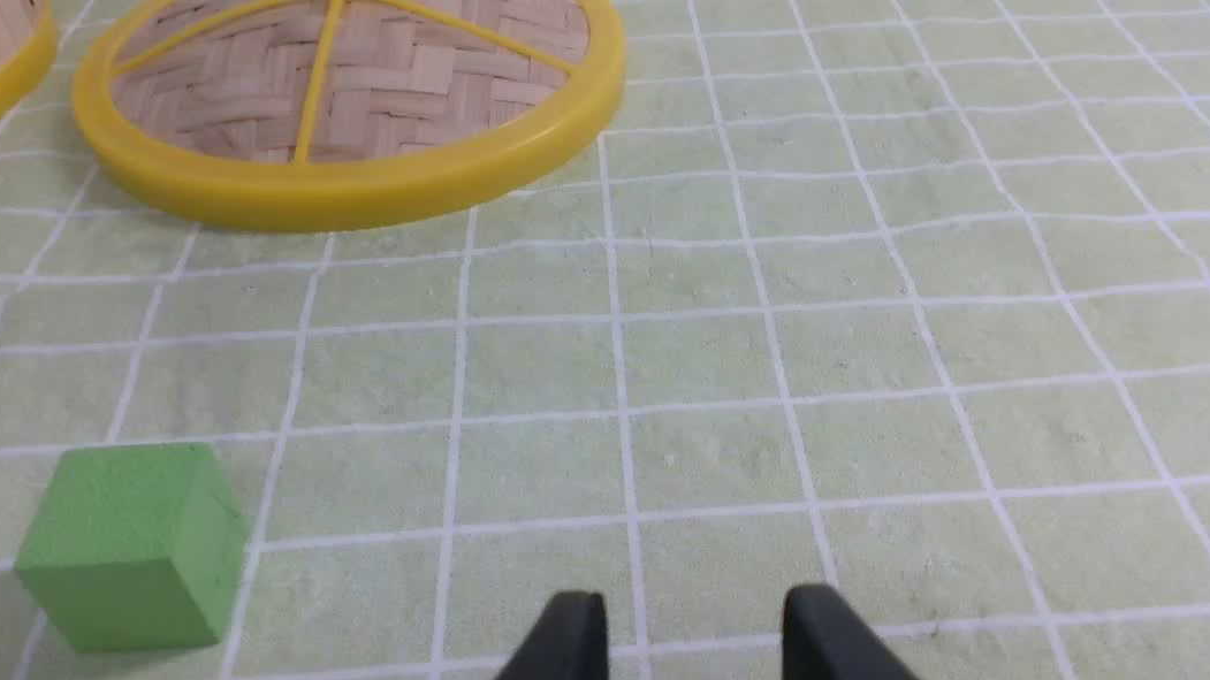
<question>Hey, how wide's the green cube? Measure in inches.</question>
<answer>2</answer>
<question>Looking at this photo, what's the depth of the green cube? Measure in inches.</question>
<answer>9</answer>
